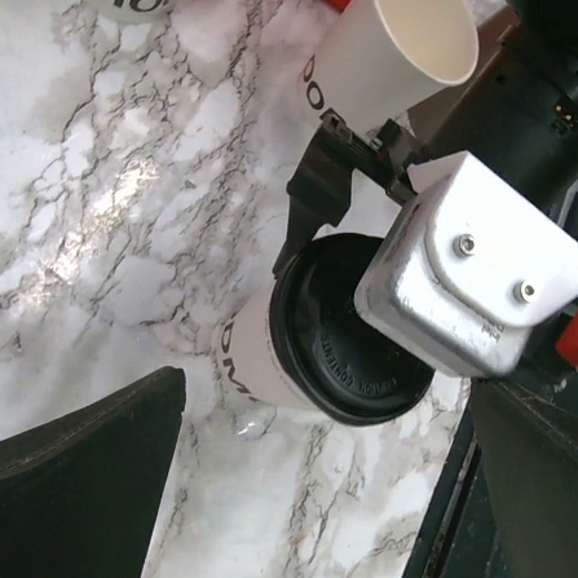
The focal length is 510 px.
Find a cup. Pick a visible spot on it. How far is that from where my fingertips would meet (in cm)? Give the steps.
Where the fingertips would meet: at (325, 380), depth: about 14.9 cm
Cup: at (296, 349), depth: about 20.8 cm
Forward = object depth - fingertip depth = 20.8 - 14.9 = 5.9 cm
Right of the fingertips: about -1.4 cm
Down from the fingertips: about -0.5 cm
Total distance = sqrt(forward^2 + right^2 + down^2) = sqrt(5.9^2 + (-1.4)^2 + (-0.5)^2) = 6.1 cm
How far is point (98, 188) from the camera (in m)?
0.28
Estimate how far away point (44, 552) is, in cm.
8.1
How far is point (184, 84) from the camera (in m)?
0.33
